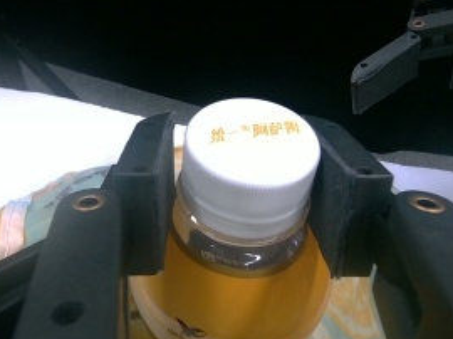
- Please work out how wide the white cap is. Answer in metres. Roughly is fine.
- The true width of the white cap is 0.03 meters.
